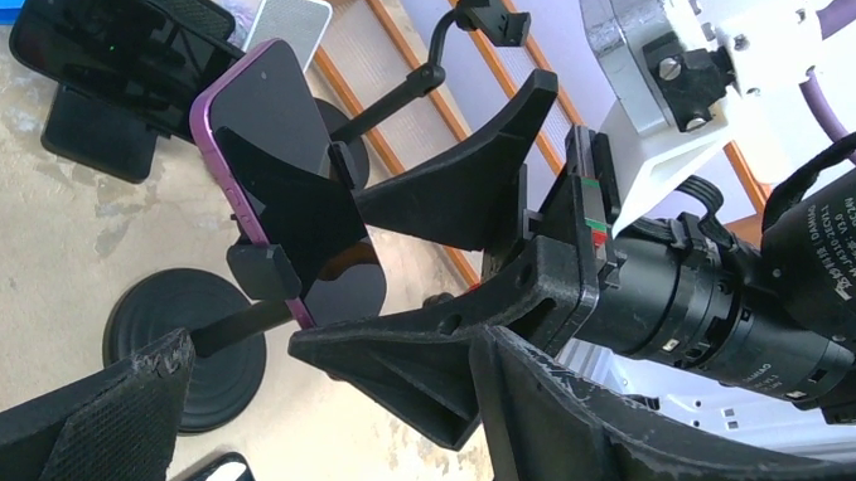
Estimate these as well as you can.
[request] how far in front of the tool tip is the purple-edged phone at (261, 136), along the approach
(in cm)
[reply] Around 8 centimetres forward.
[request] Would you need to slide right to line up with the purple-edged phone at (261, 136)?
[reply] No
